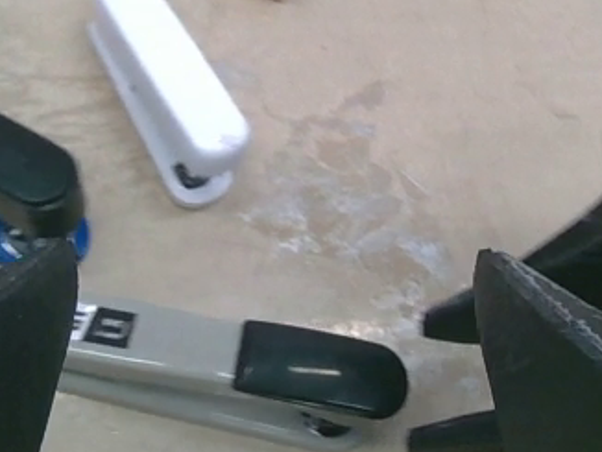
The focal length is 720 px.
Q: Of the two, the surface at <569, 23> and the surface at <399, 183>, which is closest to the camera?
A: surface at <399, 183>
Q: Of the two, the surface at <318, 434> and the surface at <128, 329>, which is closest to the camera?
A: surface at <128, 329>
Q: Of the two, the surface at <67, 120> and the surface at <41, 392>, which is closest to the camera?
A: surface at <41, 392>
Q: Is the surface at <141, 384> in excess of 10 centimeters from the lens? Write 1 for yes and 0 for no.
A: 1
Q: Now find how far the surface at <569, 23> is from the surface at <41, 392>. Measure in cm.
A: 43.1
